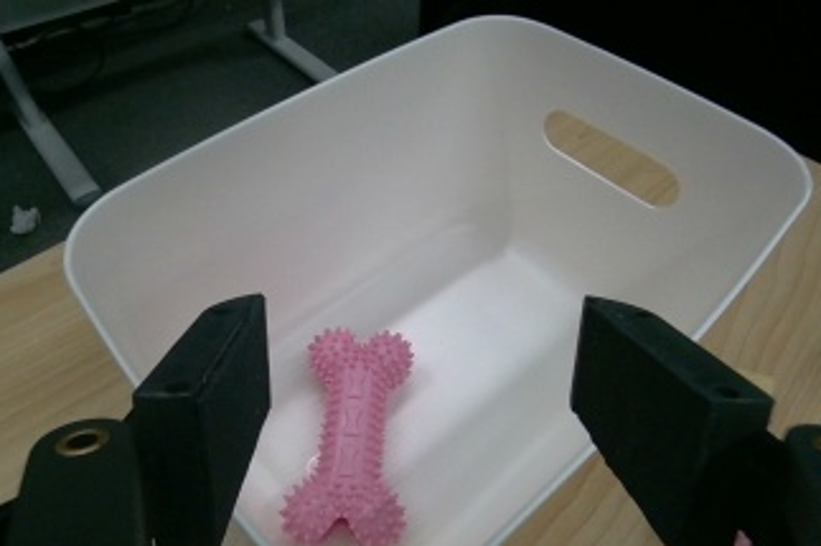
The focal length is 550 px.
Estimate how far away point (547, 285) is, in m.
0.36
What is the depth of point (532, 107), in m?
0.31
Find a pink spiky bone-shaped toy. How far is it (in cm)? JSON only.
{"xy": [344, 493], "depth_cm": 25.6}
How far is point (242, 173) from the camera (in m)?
0.24
